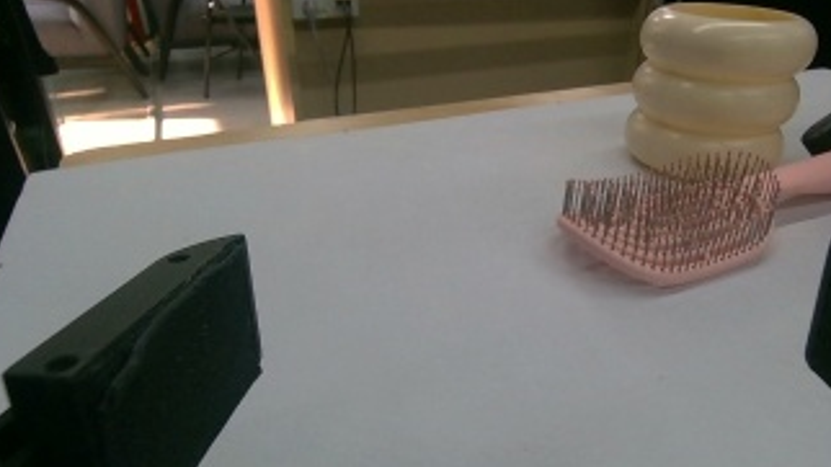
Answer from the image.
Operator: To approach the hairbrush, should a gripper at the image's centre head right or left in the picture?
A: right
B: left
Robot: A
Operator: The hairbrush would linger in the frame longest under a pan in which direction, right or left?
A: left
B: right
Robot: B
